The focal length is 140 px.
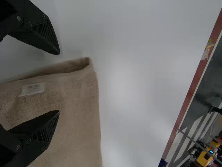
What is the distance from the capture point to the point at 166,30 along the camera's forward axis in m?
0.314

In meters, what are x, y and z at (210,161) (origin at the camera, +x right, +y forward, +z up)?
(4.259, 5.798, -3.388)

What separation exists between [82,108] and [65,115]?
3.4 centimetres

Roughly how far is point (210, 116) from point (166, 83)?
5937 millimetres

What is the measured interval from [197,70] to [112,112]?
277.1cm

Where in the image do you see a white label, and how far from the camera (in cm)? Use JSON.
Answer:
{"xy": [32, 89], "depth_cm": 18.0}

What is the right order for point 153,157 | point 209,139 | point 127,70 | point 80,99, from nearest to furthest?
1. point 80,99
2. point 127,70
3. point 153,157
4. point 209,139

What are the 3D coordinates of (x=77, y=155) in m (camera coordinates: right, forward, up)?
(-0.080, 0.320, -0.175)

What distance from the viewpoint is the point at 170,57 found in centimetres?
37.0

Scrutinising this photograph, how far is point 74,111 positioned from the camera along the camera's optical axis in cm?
25.2

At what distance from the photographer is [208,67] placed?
2.803 meters

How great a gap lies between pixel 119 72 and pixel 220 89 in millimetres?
5027

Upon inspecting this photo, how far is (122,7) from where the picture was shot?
22.6cm

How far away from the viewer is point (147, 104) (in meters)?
0.415

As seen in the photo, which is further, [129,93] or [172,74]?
[172,74]

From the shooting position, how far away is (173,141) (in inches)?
149.17

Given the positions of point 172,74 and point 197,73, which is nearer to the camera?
point 172,74

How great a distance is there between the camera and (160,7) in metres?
0.272
